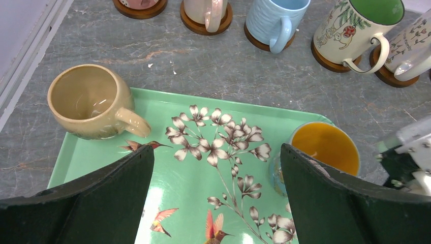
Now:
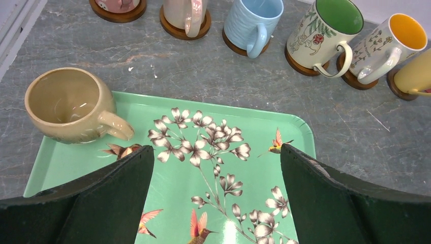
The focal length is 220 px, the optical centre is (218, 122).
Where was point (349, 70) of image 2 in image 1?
[385, 65]
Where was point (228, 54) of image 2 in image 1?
[250, 49]
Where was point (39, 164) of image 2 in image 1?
[62, 158]
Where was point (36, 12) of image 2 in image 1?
[63, 11]
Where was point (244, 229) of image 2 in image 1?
[261, 233]
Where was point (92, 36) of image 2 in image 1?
[114, 33]
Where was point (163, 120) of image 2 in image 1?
[181, 118]
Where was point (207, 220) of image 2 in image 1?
[223, 222]
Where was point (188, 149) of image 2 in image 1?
[205, 147]
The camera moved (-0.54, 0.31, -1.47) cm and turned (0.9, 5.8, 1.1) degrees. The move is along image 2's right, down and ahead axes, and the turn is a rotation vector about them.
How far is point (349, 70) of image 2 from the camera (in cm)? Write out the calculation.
Same point in image 1: (385, 65)
Lens distortion: small
Without the rotation = (385, 65) rotated by (-0.9, -5.8, -1.1) degrees = (351, 70)
Disparity in x = 351 - 349 = 2 px, too small to triangulate
Estimated depth: about 50.9 cm
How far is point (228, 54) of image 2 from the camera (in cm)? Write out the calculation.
Same point in image 1: (250, 49)
Lens distortion: small
Without the rotation = (250, 49) rotated by (-0.9, -5.8, -1.1) degrees = (226, 53)
Disparity in x = 226 - 228 = -2 px, too small to triangulate
Estimated depth: about 46.8 cm
